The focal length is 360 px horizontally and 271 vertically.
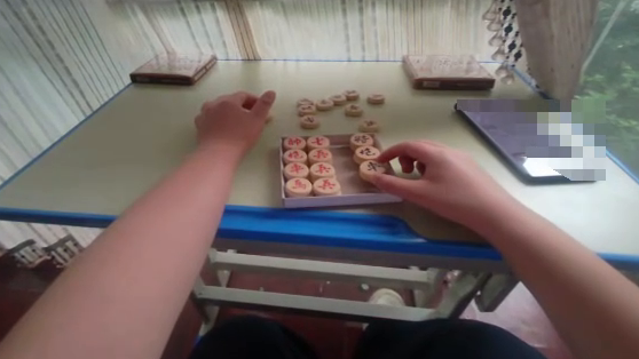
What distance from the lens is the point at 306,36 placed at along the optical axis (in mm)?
573

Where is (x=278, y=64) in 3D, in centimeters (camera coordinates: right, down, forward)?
(-7.9, -29.3, 64.8)

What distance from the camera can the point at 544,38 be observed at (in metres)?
0.446

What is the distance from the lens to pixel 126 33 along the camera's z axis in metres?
0.559

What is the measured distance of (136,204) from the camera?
30.4cm

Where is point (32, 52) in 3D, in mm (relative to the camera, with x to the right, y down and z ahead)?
(-497, -277, 515)

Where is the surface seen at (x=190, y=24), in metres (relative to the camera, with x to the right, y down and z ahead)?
(-0.235, -0.362, 0.554)

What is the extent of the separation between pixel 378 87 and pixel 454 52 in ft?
0.553

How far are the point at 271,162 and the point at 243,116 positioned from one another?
0.076 metres

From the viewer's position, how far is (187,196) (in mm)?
324

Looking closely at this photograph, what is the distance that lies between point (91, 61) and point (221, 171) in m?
0.465

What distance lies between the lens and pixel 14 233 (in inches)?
44.32

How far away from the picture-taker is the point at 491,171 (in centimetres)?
41.9

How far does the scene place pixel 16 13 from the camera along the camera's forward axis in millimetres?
435

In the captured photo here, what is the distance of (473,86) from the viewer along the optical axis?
1.809 feet
